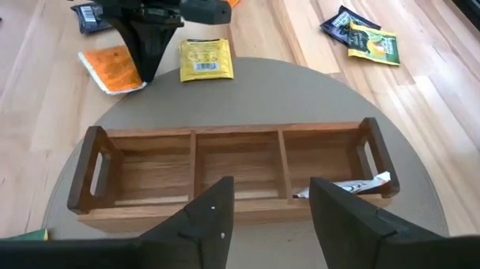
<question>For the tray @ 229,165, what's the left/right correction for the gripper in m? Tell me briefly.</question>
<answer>Roughly 0.032 m to the left.</answer>
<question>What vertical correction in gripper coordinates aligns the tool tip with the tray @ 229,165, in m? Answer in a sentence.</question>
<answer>It's 0.055 m down in the gripper's frame.</answer>
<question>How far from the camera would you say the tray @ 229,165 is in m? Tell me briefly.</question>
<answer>Roughly 0.257 m from the viewpoint.</answer>
